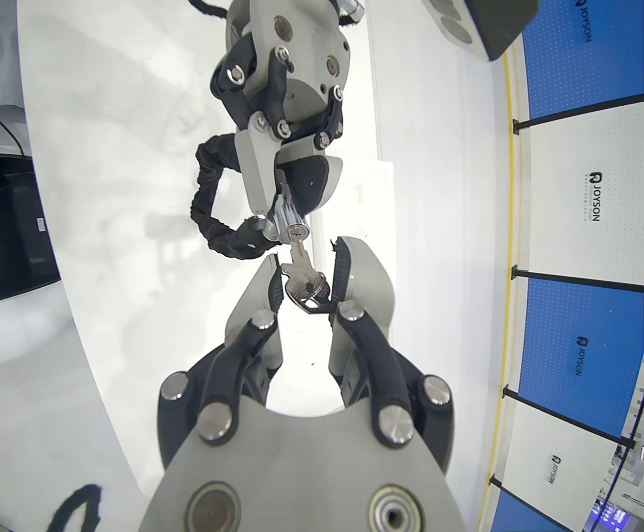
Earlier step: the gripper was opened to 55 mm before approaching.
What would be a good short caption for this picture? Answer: Robot grippers working with a key and lock
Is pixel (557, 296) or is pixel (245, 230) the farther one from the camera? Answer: pixel (557, 296)
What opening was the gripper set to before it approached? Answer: 55 mm
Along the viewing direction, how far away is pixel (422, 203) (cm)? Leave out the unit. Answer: 161.5
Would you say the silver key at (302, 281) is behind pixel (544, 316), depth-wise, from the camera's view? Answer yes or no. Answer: no
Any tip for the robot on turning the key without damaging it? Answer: Keep it straight and turn gently
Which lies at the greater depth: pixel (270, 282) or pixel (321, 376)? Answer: pixel (321, 376)
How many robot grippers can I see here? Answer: Two
